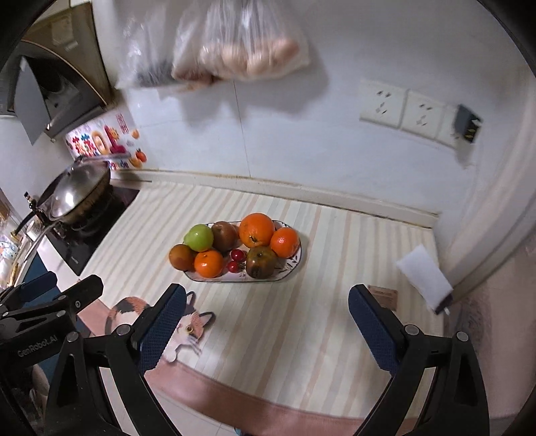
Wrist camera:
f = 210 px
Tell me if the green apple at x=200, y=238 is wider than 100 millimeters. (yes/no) no
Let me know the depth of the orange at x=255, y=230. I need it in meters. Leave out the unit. 0.411
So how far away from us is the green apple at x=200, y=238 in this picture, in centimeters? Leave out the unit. 39.0
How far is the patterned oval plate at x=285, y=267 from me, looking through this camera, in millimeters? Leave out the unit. 423
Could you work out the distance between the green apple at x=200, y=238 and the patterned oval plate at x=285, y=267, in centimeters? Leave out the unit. 18.2
